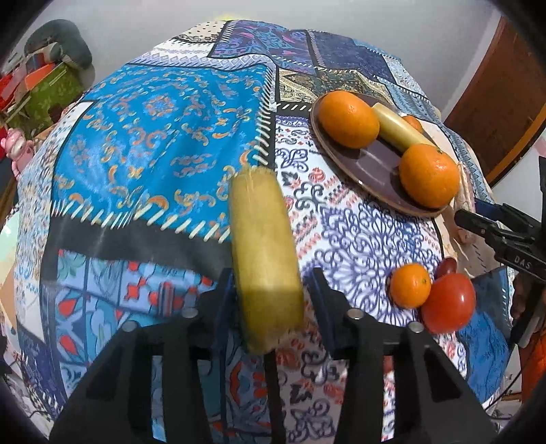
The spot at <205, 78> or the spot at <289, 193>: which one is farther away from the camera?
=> the spot at <205, 78>
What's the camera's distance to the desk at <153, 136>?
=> 16 cm
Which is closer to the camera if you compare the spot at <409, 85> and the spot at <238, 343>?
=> the spot at <238, 343>
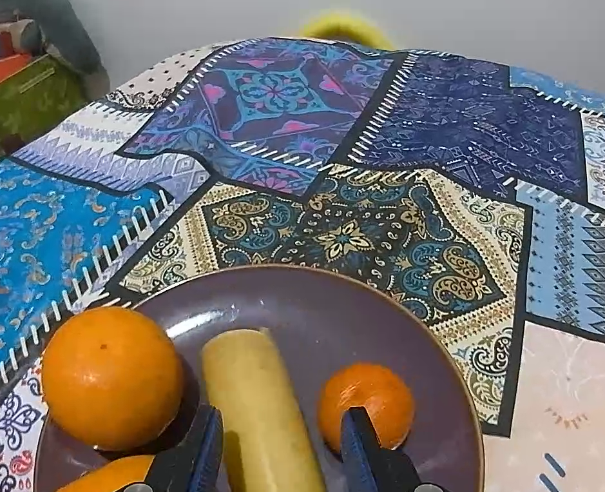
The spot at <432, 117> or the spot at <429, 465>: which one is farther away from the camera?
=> the spot at <432, 117>
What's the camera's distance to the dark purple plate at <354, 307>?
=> 19 cm
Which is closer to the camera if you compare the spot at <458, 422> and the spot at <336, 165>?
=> the spot at <458, 422>
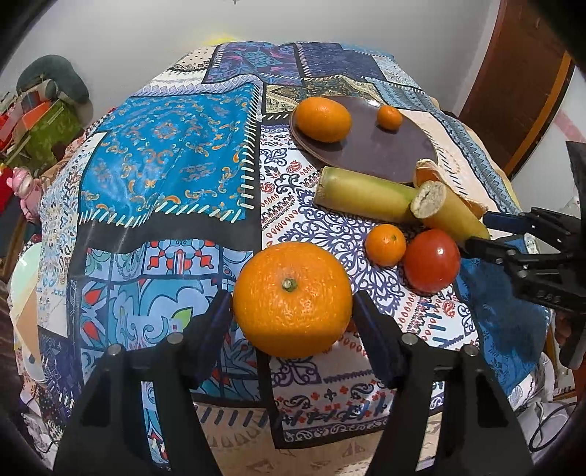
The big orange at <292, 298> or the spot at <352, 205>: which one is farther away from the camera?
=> the spot at <352, 205>
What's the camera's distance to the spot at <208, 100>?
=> 29 cm
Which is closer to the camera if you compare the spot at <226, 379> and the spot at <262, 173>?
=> the spot at <226, 379>
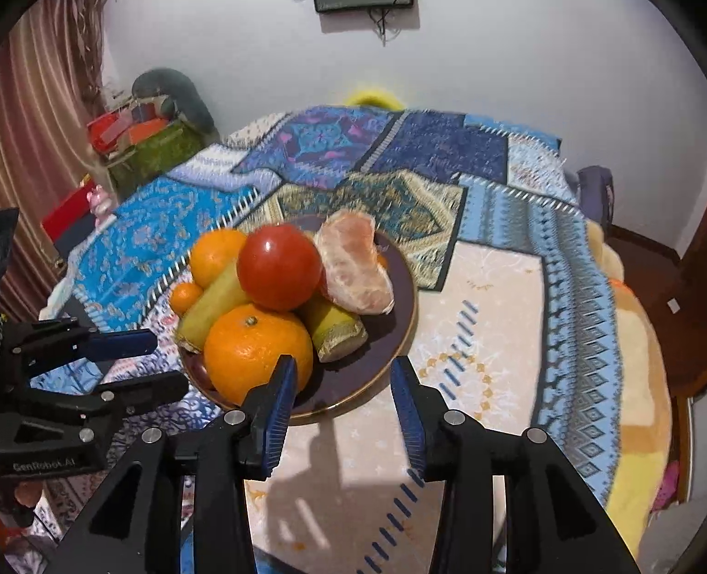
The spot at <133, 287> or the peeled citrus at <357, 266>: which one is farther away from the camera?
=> the spot at <133, 287>
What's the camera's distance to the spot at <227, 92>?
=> 112 cm
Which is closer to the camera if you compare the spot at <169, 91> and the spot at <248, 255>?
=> the spot at <248, 255>
